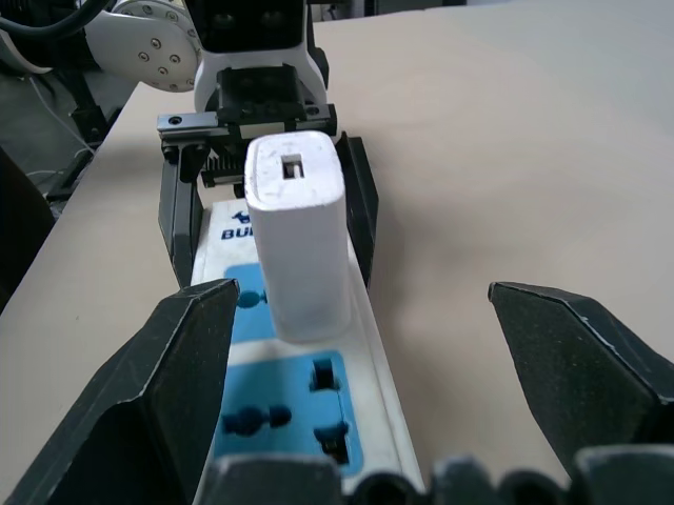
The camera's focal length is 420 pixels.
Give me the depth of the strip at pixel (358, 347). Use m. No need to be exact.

About 0.11 metres

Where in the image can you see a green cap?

I can't find the green cap in this picture.

